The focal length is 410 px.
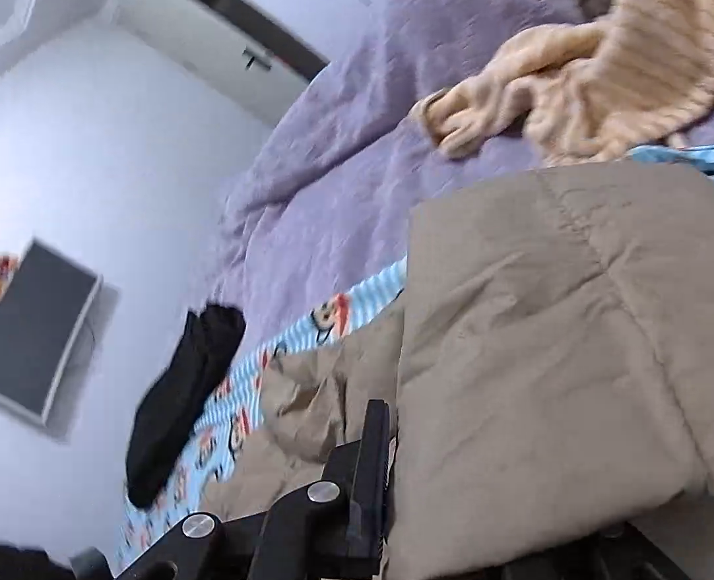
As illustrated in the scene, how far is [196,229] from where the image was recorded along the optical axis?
2.199 metres

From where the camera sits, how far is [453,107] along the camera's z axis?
1.603 feet

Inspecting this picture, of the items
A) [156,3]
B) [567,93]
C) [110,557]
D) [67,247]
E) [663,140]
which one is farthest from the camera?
[156,3]

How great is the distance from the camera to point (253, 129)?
2809 millimetres

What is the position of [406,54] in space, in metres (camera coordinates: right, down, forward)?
(0.073, -0.393, 0.589)

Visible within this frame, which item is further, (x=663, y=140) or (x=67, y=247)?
(x=67, y=247)

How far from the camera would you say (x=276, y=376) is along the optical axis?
0.457m

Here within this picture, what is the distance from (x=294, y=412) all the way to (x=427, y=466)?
1.141 feet

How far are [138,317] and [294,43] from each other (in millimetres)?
1644

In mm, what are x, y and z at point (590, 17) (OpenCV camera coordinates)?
(280, -352, 361)

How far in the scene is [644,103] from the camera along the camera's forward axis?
0.955 feet

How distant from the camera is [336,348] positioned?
1.403 feet

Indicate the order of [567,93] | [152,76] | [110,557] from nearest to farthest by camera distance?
[567,93]
[110,557]
[152,76]

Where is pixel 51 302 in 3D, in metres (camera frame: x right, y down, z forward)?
(-1.381, 0.034, 1.436)

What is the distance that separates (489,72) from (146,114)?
2.475 m

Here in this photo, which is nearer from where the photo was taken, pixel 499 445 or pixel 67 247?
pixel 499 445

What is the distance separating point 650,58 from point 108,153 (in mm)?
2452

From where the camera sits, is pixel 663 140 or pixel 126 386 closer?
pixel 663 140

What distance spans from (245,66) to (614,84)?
8.165 ft

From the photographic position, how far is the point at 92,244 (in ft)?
5.669

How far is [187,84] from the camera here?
8.074 ft

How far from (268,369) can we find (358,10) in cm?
194.4

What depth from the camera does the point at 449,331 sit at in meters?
0.105
